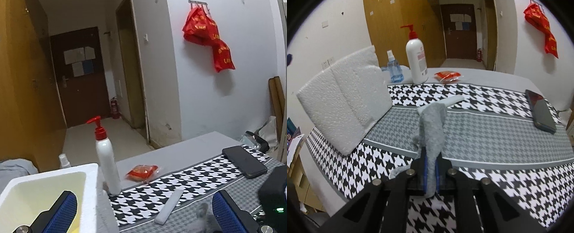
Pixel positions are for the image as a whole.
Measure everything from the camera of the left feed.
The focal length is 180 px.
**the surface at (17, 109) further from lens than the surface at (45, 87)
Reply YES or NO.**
NO

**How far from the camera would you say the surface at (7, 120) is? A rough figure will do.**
1.1 m

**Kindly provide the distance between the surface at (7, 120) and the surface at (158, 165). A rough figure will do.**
1.3 m

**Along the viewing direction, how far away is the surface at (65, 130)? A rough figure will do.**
3.5 m

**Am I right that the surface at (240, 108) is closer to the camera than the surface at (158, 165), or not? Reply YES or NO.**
NO

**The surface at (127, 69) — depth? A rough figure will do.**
2.8 m

